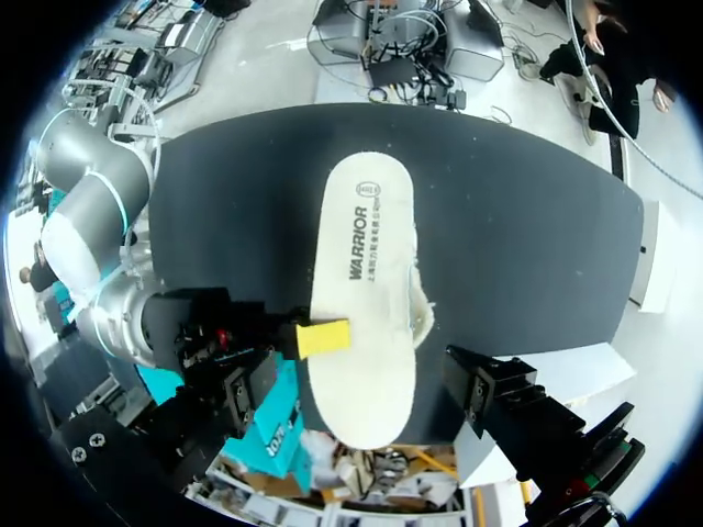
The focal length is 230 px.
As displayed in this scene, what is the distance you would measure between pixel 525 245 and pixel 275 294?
1.355ft

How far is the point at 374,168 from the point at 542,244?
0.997ft

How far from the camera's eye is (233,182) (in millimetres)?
324

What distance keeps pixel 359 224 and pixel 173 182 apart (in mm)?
459

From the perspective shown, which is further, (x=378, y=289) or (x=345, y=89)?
(x=345, y=89)

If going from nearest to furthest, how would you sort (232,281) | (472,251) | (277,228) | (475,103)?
1. (472,251)
2. (277,228)
3. (232,281)
4. (475,103)

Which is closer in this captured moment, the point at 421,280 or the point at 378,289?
the point at 378,289

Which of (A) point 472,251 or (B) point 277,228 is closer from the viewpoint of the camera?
(A) point 472,251

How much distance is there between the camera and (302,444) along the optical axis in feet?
4.371

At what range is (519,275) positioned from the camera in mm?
304

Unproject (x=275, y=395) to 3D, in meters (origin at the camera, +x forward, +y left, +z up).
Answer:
(0.322, 0.141, -0.202)

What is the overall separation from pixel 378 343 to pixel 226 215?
337 mm

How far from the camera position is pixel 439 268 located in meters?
0.321

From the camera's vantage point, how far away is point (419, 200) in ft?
0.976

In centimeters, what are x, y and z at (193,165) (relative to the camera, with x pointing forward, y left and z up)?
(32.3, 32.1, 20.5)

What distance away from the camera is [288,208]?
326 mm

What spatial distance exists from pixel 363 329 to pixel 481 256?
0.764 ft

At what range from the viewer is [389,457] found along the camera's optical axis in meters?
1.316

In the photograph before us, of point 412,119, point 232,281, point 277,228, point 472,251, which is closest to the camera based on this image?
point 412,119

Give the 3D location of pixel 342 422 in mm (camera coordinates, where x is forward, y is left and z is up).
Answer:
(167, 17, -127)

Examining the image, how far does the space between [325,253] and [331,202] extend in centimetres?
3.7

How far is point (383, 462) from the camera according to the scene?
1252mm

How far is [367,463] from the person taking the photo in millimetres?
1205
